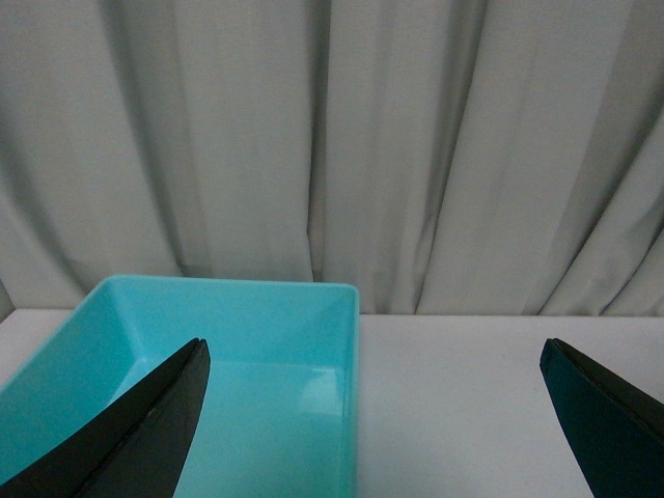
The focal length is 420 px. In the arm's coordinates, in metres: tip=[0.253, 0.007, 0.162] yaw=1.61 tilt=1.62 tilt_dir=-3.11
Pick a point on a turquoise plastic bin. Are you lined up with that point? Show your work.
Turquoise plastic bin: pixel (275, 436)
Going straight down, the gripper lands: below the picture
Gap right in the picture ≈ -0.051 m
Gap up in the picture ≈ 0.170 m
Picture right, in the arm's axes = (cos(yaw), sin(yaw)) = (cos(1.61), sin(1.61)) = (-0.039, 0.999)
Picture up, in the arm's axes = (-sin(yaw), cos(yaw)) = (-0.999, -0.039)
Move = gap right × picture right + gap up × picture up = -0.051 × (-0.039, 0.999) + 0.170 × (-0.999, -0.039) = (-0.168, -0.058) m
Target = tip + move = (0.253, 0.007) + (-0.168, -0.058) = (0.085, -0.051) m
Distance to move = √((-0.168)² + (-0.058)²) = 0.178 m
Lined up (within 0.02 m)? 0.178 ≥ 0.02, so no
